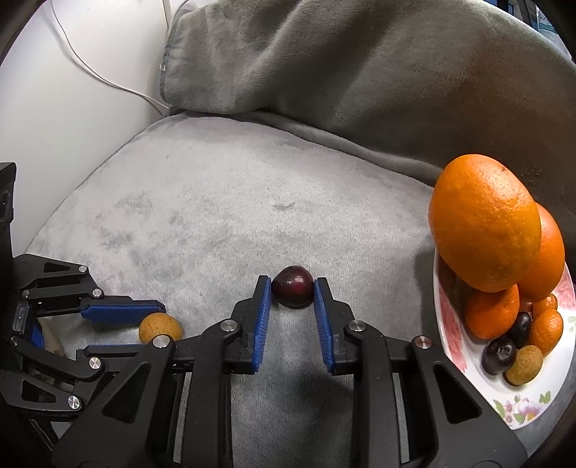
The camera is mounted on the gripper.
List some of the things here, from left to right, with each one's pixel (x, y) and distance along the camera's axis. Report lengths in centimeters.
- dark purple fruit: [293, 287], 11.5 cm
- gray plush blanket: [318, 136], 22.7 cm

